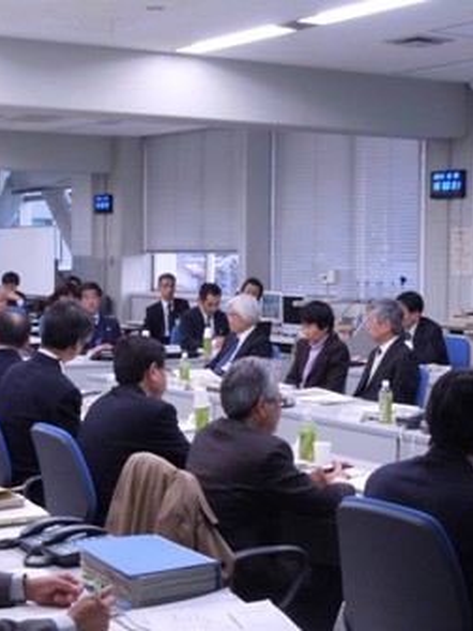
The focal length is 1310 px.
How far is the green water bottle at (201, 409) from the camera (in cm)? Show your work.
Endpoints: (197, 386), (199, 430)
Actual size ~ 19.4 cm
Size in pixels = sqrt((199 - 197)**2 + (430 - 386)**2) = 44 px
Distance from the camera = focal length * actual size / size in pixels = 1310 * 19.4 / 44 = 577.6 cm
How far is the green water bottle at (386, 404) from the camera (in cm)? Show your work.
Endpoints: (384, 380), (386, 424)
Actual size ~ 20.7 cm
Size in pixels = sqrt((386 - 384)**2 + (424 - 380)**2) = 44 px
Distance from the camera = focal length * actual size / size in pixels = 1310 * 20.7 / 44 = 616.3 cm
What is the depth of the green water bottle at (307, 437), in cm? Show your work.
Endpoints: (308, 417), (306, 462)
Actual size ~ 17.3 cm
Size in pixels = sqrt((308 - 306)**2 + (462 - 417)**2) = 45 px
Distance from the camera = focal length * actual size / size in pixels = 1310 * 17.3 / 45 = 503.6 cm
